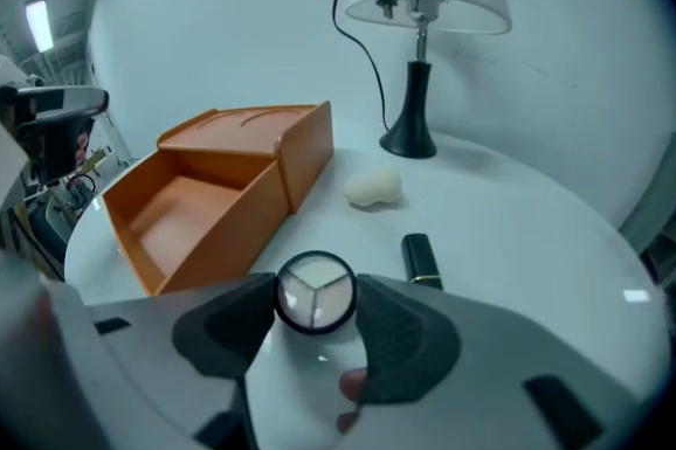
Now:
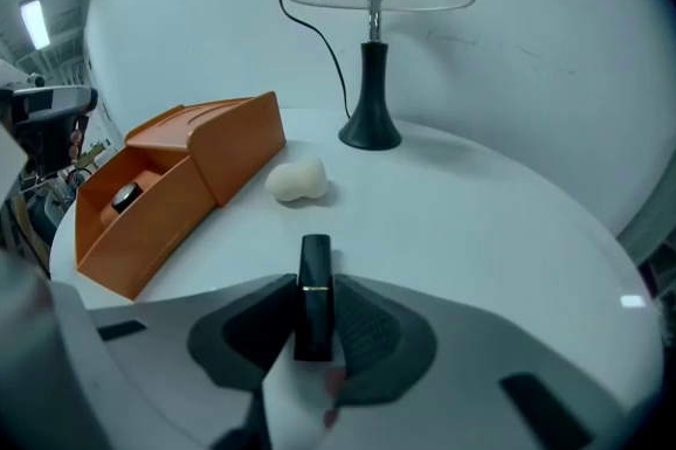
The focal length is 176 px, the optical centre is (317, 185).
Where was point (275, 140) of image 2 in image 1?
[328, 148]
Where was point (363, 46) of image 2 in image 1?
[409, 64]
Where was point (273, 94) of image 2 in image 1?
[328, 103]
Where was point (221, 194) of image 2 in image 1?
[296, 200]
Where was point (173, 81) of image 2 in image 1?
[188, 86]
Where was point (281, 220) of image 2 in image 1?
[358, 224]
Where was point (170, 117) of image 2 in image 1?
[205, 121]
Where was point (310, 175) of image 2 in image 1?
[391, 182]
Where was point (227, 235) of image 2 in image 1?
[312, 240]
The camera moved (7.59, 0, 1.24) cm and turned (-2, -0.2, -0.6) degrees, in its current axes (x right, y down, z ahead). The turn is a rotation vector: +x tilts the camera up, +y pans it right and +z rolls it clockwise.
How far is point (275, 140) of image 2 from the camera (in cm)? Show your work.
Match in image 1: (328, 148)
Lens distortion: small
Corrected for the turn = (328, 148) rotated by (2, 0.2, 0.6) degrees = (329, 142)
Parallax in x = 329 - 275 = 54 px
Pixels from centre = 329 - 317 = 12 px
Depth = (focal length * move right - pixels from centre * move ahead) / parallax = (176 * 7.59 - 12 * 1.24) / 54 = (1335.84 - 14.88) / 54 = 1320.96 / 54 = 24.5 cm
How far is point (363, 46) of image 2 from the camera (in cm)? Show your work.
Match in image 1: (409, 64)
Lens distortion: too large to triangulate
Depth: about 18.5 cm
